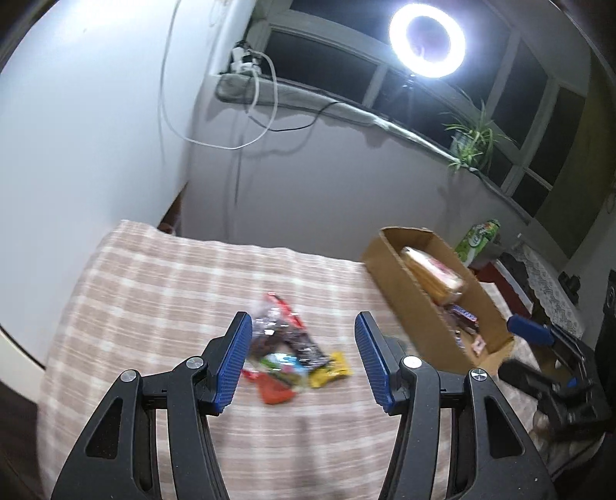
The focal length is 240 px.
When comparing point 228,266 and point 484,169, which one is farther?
point 484,169

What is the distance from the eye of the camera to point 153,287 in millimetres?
209

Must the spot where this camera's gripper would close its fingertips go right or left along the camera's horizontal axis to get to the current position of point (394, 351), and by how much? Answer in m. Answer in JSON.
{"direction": "right", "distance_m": 0.036}

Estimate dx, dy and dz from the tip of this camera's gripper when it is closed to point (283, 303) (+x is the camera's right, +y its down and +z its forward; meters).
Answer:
(-0.020, 0.013, 0.103)

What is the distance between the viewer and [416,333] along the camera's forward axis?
259 millimetres

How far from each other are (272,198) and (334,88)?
0.916 metres

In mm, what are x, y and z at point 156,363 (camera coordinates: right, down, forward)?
(-125, 92, 158)

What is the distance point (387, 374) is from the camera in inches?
2.85

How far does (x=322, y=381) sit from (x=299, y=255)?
0.562 feet

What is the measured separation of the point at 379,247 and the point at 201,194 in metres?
0.556

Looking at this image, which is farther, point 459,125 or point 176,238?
point 459,125

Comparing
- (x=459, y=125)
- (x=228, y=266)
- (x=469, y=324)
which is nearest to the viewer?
(x=228, y=266)

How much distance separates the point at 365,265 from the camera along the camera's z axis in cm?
34.5

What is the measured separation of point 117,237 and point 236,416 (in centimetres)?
24.3

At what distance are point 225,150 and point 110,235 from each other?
431 millimetres

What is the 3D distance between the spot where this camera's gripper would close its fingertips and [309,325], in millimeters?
119

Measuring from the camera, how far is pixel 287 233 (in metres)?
0.767

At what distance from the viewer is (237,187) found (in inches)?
25.43

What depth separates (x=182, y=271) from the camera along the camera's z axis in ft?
0.776

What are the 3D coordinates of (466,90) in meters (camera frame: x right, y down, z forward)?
(0.616, -0.623, 0.566)

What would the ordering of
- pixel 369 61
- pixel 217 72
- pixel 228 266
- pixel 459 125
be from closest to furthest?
1. pixel 228 266
2. pixel 217 72
3. pixel 459 125
4. pixel 369 61

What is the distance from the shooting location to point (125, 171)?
0.250 meters

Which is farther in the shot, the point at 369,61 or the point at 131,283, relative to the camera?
the point at 369,61

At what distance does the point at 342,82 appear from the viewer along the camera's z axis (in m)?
1.059

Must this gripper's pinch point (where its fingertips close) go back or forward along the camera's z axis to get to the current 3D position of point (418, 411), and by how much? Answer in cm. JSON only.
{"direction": "back", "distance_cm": 7.9}

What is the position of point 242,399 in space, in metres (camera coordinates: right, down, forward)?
(-0.050, 0.118, 0.164)

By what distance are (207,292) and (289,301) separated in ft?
0.292
